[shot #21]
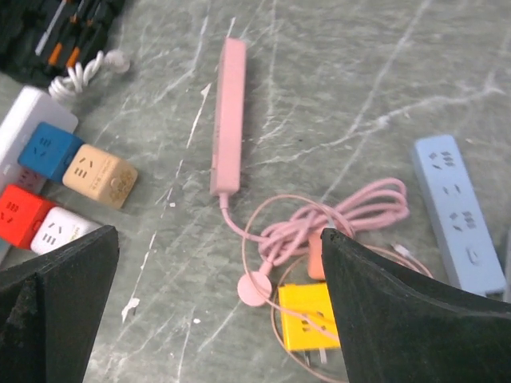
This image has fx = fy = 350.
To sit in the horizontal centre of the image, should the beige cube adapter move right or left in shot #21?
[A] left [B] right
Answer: [B] right
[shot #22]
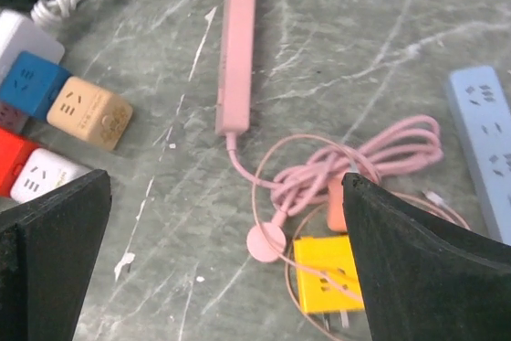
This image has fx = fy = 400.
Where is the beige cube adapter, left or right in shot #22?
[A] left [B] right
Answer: [A] left
